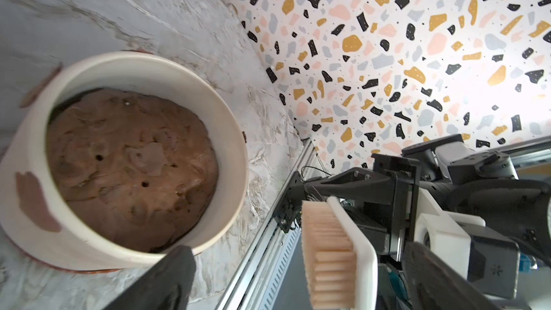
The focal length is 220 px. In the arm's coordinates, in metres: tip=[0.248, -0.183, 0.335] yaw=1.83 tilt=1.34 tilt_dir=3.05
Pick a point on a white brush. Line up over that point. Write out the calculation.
White brush: pixel (329, 252)
Where the gripper would land: (56, 296)
Offset right in the picture ≈ 0.014 m
Offset up in the picture ≈ 0.002 m
Picture right, in the arm's axes = (cos(yaw), sin(yaw)) = (cos(1.83), sin(1.83)) = (-0.256, 0.967)
Picture up, in the arm's axes = (-sin(yaw), cos(yaw)) = (-0.967, -0.256)
Move = offset right × picture right + offset up × picture up = 0.014 × (-0.256, 0.967) + 0.002 × (-0.967, -0.256) = (-0.006, 0.013) m
New position = tip + move = (0.248, -0.183) + (-0.006, 0.013) = (0.242, -0.170) m
Distance to move = √((-0.006)² + 0.013²) = 0.014 m
Lined up before the move (within 0.02 m)? 0.014 < 0.02, so yes
